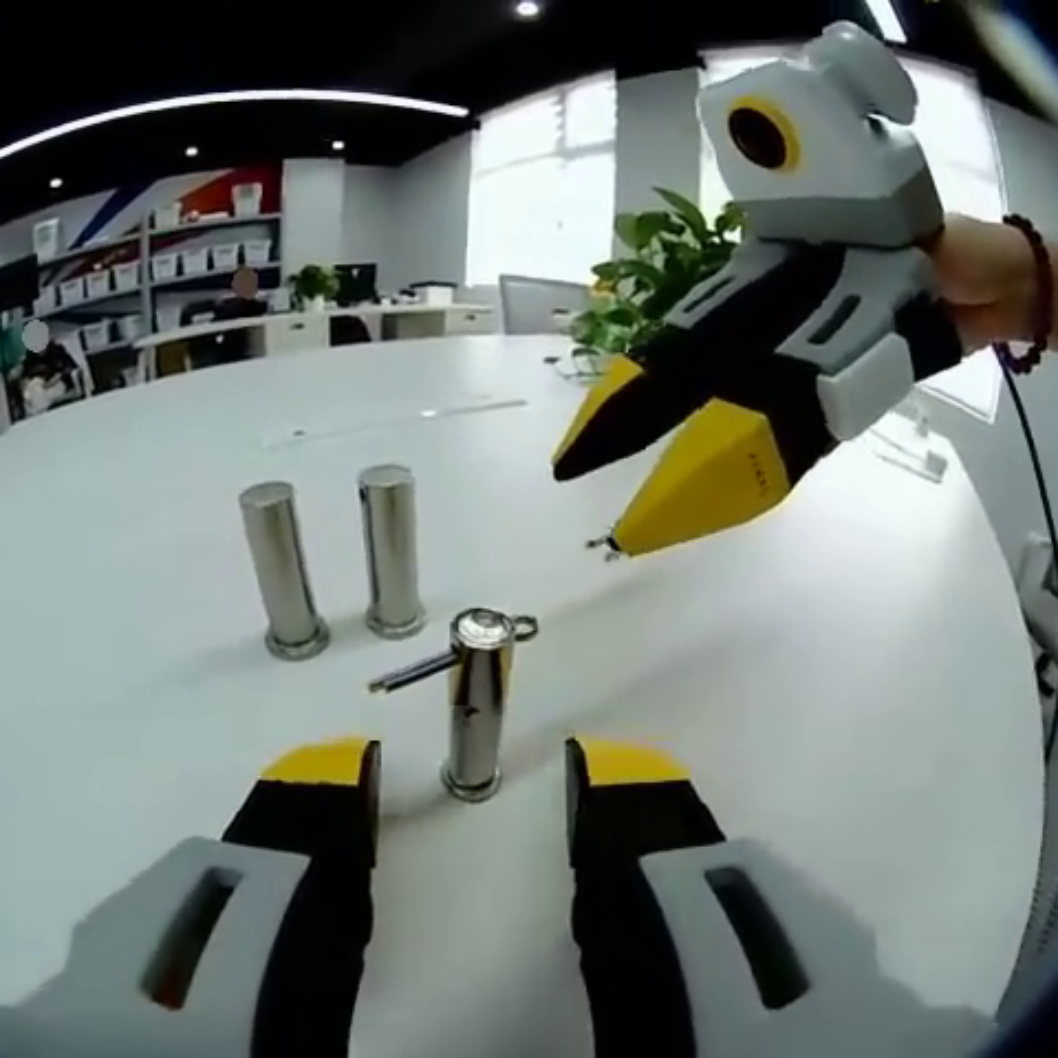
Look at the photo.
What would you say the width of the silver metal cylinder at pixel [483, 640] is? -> 0.013 meters
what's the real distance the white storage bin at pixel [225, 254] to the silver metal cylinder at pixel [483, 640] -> 5.442 meters
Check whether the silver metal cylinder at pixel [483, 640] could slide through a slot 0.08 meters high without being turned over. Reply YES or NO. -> YES
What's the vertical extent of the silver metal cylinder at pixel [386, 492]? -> 0.065 meters
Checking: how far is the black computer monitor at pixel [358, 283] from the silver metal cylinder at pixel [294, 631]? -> 3.833 meters
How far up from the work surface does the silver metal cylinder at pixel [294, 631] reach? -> 0.064 meters
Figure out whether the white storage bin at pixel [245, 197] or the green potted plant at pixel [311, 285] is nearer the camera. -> the green potted plant
